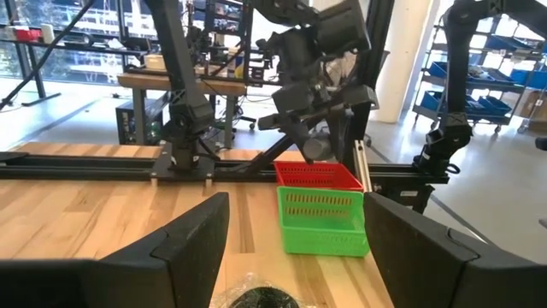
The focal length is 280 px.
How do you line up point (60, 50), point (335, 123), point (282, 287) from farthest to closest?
point (60, 50) → point (335, 123) → point (282, 287)

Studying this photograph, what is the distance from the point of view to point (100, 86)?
13.483 ft

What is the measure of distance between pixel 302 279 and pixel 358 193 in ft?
0.611

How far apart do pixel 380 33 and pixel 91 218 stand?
604 millimetres

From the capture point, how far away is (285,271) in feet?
1.255

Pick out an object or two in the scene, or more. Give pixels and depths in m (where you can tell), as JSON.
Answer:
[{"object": "red tray", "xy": [316, 175], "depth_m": 0.608}, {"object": "black packet", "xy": [256, 299]}]

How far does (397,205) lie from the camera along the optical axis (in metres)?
0.092

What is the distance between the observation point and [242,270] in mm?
377

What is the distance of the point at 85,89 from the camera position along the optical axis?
4.153 meters

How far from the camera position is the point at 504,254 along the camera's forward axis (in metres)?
0.062

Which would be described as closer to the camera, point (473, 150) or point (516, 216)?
point (516, 216)

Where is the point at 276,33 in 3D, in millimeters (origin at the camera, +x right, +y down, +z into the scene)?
(2, -189, 425)

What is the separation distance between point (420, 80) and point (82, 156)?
14.663 ft

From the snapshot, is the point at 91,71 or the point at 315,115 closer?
the point at 315,115

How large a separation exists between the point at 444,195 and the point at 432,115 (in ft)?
6.408

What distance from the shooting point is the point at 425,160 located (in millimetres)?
695

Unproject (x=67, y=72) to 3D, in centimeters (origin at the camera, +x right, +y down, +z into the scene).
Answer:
(-291.0, -117.8, 382.8)

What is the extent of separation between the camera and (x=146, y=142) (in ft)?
6.583
